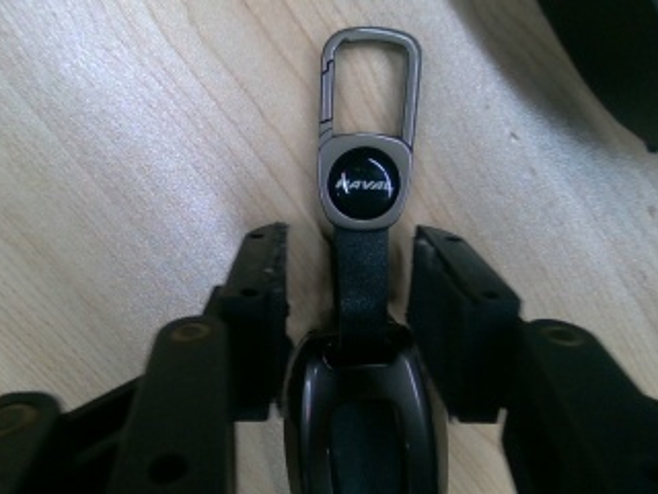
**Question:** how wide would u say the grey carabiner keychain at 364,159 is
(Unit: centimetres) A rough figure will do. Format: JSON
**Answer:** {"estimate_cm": 2}

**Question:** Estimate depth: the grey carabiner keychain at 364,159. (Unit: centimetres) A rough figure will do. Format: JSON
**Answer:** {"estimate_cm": 8}

